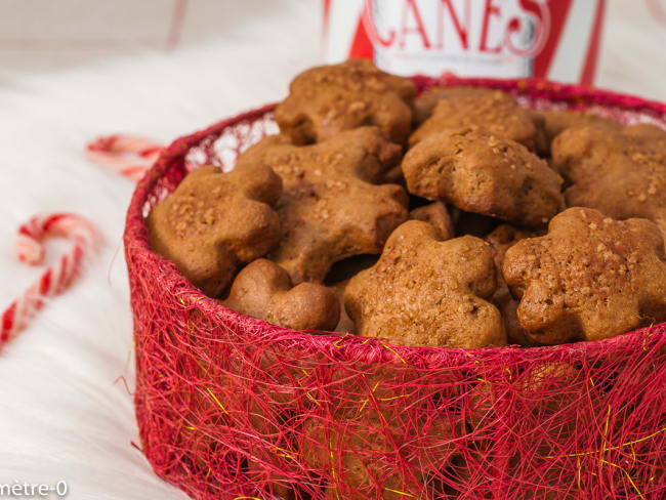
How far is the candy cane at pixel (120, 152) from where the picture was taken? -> Roughly 60.9 cm
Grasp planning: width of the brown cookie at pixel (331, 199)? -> Roughly 5.8 cm
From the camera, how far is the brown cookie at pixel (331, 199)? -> Roughly 41.4 cm
